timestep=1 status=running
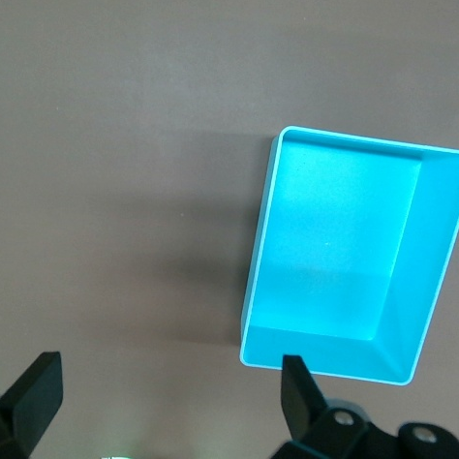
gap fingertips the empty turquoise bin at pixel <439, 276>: 44.4cm
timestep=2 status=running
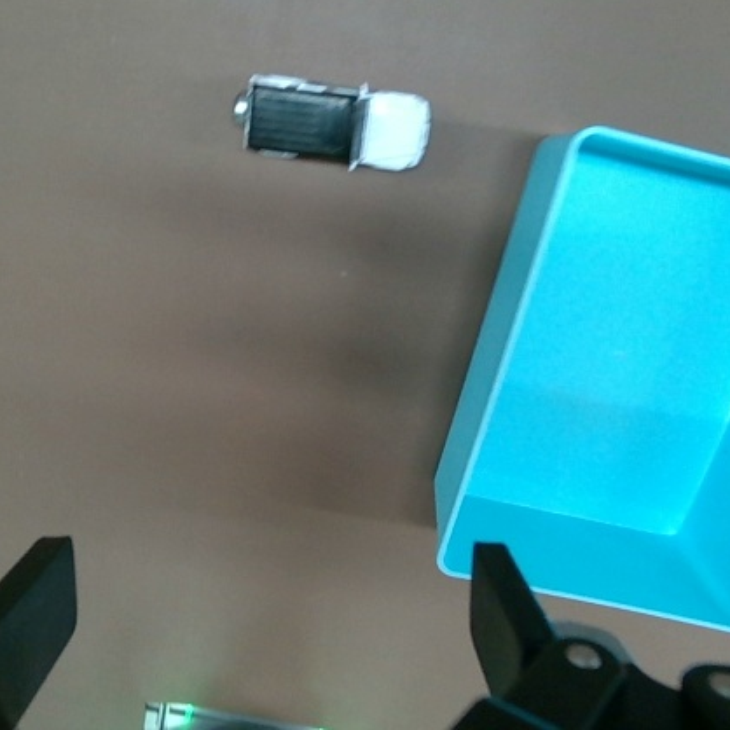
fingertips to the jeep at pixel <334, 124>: 33.9cm
